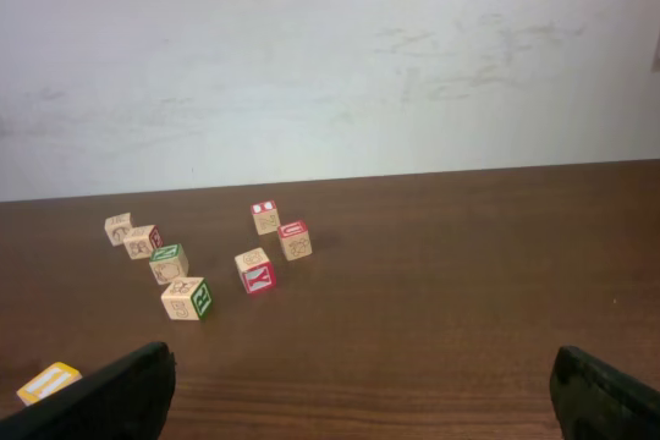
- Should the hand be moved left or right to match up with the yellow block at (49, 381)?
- Left.
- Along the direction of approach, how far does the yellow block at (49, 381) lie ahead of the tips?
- 0.138m.
